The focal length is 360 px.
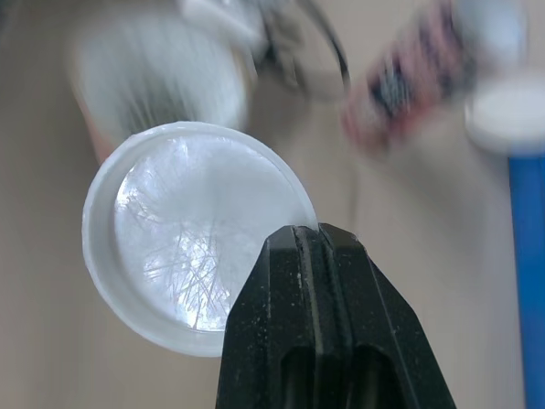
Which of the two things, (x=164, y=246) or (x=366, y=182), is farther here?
(x=366, y=182)

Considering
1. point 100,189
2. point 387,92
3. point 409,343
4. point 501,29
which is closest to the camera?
point 409,343

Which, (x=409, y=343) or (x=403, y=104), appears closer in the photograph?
(x=409, y=343)

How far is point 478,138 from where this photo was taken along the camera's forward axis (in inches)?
14.91

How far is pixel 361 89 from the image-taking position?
0.30m

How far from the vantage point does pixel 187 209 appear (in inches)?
4.33

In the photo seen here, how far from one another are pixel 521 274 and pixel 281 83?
297mm

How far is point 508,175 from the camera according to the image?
1.262 ft

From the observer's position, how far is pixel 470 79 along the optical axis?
25.6 cm

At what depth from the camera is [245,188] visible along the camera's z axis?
0.11m

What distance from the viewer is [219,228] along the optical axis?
0.11m

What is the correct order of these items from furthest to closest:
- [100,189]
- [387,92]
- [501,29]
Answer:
[387,92] > [501,29] > [100,189]

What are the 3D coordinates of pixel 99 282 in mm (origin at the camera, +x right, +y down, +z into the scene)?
(-50, 23, 104)

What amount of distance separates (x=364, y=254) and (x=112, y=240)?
76 millimetres

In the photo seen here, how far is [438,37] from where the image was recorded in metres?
0.23

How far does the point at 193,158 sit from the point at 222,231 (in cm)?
2.4

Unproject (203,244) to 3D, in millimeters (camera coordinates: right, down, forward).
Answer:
(-21, 12, 111)

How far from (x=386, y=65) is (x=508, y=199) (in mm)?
219

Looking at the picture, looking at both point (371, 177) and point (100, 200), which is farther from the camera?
point (371, 177)

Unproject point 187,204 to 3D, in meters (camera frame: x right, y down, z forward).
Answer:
(-0.026, 0.000, 0.110)

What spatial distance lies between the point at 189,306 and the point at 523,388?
14.09 inches

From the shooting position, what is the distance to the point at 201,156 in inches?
4.18

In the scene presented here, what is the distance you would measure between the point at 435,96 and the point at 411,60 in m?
0.04
